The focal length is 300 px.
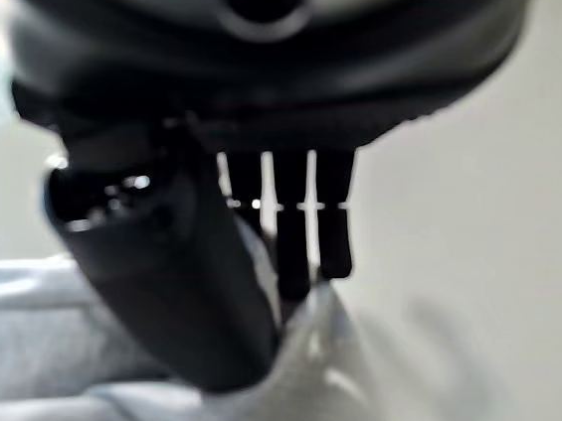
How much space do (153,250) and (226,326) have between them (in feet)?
0.103

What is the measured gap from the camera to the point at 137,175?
6.4 centimetres

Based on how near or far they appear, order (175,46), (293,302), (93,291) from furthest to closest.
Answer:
(293,302) > (93,291) > (175,46)

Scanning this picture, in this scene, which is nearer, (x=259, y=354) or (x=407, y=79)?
(x=407, y=79)

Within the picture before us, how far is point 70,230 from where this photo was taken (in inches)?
2.41

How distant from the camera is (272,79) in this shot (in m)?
0.054

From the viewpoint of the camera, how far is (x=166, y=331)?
0.257ft

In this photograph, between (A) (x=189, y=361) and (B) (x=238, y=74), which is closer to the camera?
(B) (x=238, y=74)

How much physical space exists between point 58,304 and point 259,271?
92 mm

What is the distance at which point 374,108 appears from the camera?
6.2 centimetres

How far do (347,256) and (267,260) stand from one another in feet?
0.191

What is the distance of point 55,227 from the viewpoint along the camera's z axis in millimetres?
62

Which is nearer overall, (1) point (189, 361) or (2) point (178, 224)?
(2) point (178, 224)

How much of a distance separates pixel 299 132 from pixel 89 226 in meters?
0.049

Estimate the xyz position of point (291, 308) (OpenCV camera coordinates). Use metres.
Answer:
(0.005, 0.041, 0.125)

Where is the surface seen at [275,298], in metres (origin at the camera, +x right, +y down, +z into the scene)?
(-0.002, 0.032, 0.109)

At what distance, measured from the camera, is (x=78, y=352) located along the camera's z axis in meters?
0.122

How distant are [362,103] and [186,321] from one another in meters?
0.067

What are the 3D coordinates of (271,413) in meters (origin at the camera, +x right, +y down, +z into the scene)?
(-0.004, 0.075, 0.108)

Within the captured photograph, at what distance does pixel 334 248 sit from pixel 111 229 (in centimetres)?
11.1

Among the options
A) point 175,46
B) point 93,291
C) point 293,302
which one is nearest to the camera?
point 175,46

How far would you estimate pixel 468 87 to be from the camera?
0.065 metres

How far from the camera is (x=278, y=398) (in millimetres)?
114
